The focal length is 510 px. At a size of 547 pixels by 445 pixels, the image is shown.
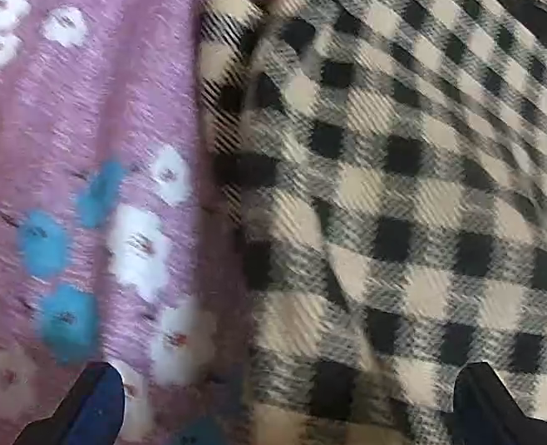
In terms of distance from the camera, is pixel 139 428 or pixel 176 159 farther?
pixel 176 159

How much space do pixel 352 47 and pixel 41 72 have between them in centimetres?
12.1

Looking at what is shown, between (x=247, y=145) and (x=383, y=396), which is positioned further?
(x=247, y=145)

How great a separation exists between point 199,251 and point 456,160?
0.099 m

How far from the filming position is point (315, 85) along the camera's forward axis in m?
0.180

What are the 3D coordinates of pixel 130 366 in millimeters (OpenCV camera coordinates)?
(-43, 43, 145)

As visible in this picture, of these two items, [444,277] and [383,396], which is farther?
[444,277]

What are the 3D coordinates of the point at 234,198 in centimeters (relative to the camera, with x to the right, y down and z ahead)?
(-1.4, -0.8, 18.0)

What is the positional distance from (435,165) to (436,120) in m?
0.024

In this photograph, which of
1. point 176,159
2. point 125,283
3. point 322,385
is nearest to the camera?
point 322,385

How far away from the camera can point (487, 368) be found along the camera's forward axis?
4.11 inches

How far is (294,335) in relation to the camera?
0.135 m

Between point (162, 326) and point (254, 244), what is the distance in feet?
0.129

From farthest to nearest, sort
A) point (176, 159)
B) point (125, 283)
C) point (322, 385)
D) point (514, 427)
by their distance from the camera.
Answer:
point (176, 159) > point (125, 283) > point (322, 385) > point (514, 427)

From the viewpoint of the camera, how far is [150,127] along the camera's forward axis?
0.589 feet

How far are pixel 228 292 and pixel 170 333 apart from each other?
2.4cm

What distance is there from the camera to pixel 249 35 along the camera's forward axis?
7.75 inches

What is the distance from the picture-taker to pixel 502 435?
8.4cm

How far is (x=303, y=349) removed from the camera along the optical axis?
134mm

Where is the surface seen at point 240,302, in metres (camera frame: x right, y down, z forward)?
(-0.011, 0.026, 0.168)

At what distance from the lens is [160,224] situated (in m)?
0.166

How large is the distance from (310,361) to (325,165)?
6.7 centimetres

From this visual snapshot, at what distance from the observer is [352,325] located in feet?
0.461
